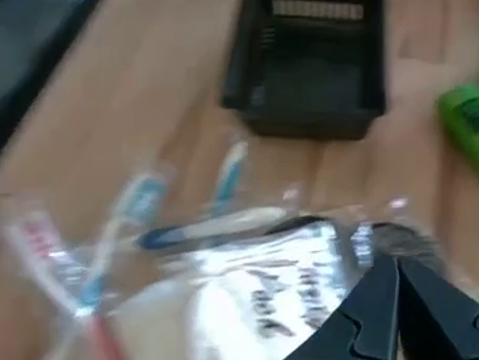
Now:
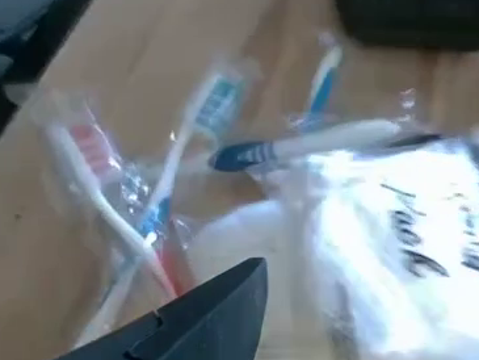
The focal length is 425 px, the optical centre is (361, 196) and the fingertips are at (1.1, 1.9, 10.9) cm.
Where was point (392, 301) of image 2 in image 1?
[245, 356]
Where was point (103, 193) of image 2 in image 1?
[47, 277]
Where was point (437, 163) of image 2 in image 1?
[299, 247]
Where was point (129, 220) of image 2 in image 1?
[69, 296]
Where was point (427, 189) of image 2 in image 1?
[287, 271]
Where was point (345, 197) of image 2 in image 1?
[220, 283]
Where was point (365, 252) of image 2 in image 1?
[230, 323]
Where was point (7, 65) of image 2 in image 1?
out of view
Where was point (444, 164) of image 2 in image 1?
[304, 247]
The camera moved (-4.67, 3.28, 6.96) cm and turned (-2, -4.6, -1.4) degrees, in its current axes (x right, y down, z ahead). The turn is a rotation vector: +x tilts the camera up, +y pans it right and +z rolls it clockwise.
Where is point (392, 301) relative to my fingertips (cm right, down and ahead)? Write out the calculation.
Match in image 1: (245, 356)
Lens distortion: small
Without the rotation = (245, 356) rotated by (2, 4.6, 1.4) degrees = (279, 334)
Shift in x = 279 - 392 = -113 px
Pixels from centre = 279 - 361 = -82 px
Depth = (focal length * move right - pixels from centre * move ahead) / shift = (425 * (-4.67) - (-82) * 6.96) / (-113) = (-1984.75 - (-570.72)) / (-113) = -1414.03 / (-113) = 12.5 cm
Right of the camera = (x - centre x) * depth / focal length = (392 - 361) * 12.5 / 425 = 0.9 cm
Down from the camera = (y - centre y) * depth / focal length = (301 - 196) * 12.5 / 425 = 3.1 cm
Offset = (right, down, depth) - fingertips = (0.9, 3.1, 12.5) - (1.1, 1.9, 10.9) = (-0.2, 1.2, 1.6) cm
Between the fingers? maybe
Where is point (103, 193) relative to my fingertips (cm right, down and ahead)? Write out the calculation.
Match in image 1: (47, 277)
Lens distortion: small
Without the rotation = (47, 277) rotated by (2, 4.6, 1.4) degrees = (97, 251)
Shift in y = 251 - 193 = 58 px
Pixels from centre = 251 - 196 = 55 px
Depth = (focal length * move down - pixels from centre * move ahead) / shift = (425 * 3.28 - 55 * 6.96) / 58 = (1394 - 382.8) / 58 = 1011.2 / 58 = 17.4 cm
Right of the camera = (x - centre x) * depth / focal length = (103 - 361) * 17.4 / 425 = -10.6 cm
Down from the camera = (y - centre y) * depth / focal length = (193 - 196) * 17.4 / 425 = -0.1 cm
Offset = (right, down, depth) - fingertips = (-10.6, -0.1, 17.4) - (1.1, 1.9, 10.9) = (-11.7, -2.0, 6.5) cm
Between the fingers? no
